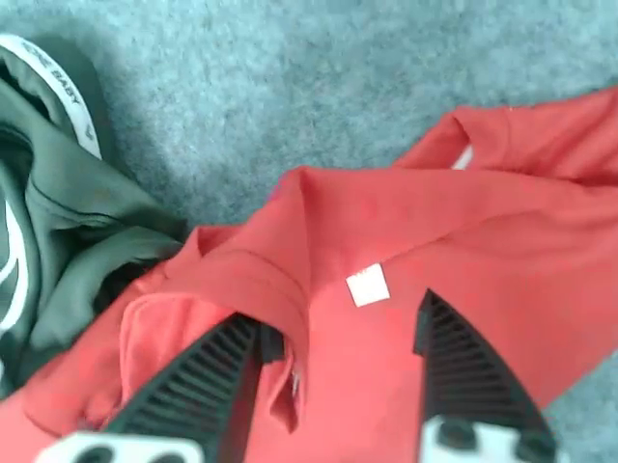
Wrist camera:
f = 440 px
Could you estimate how far the small white tag at (367, 285) is from the camera? Roughly is fine.
=> Roughly 0.17m from the viewpoint.
Along the viewing direction, how far away is the spot at (495, 30)? Roughly is fine.
=> Its depth is about 0.17m.
The small white tag at (367, 285) from the dark green shirt at (58, 232), distance? Roughly is fine.
=> Just about 0.12m.
Compared with the spot at (431, 426), is the dark green shirt at (58, 232) farther from the camera?
=> Yes.
The spot at (589, 263) or the spot at (133, 445): which one is farther away from the camera?
=> My answer is the spot at (589, 263).
The spot at (230, 108) — depth? Roughly is fine.
=> Its depth is about 0.19m.
